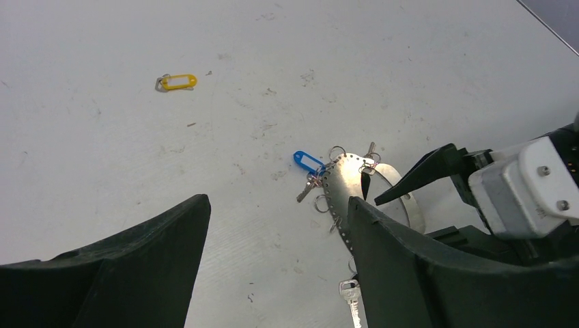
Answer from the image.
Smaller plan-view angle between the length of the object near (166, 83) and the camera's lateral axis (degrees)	8
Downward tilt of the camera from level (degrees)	65
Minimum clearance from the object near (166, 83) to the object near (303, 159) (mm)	182
